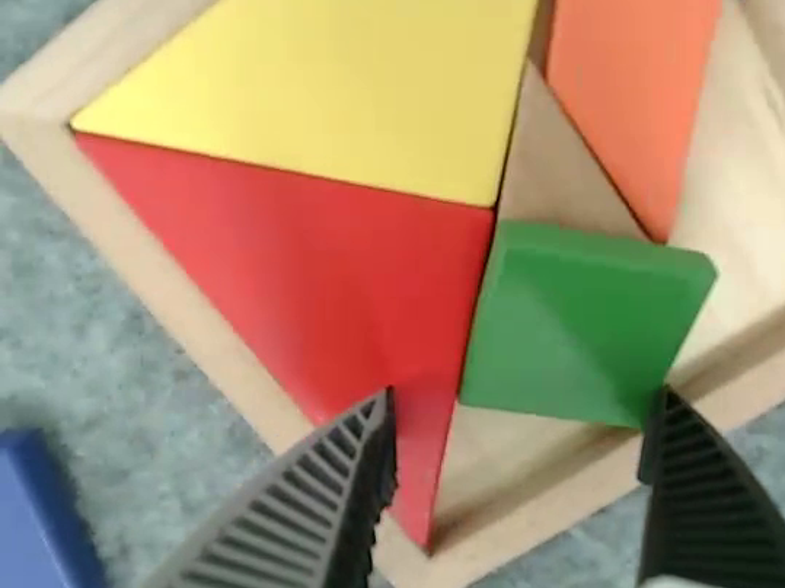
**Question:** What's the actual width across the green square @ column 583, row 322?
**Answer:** 36 mm

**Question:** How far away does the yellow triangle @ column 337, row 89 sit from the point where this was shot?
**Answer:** 105 mm

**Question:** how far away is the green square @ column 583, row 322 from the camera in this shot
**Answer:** 111 mm

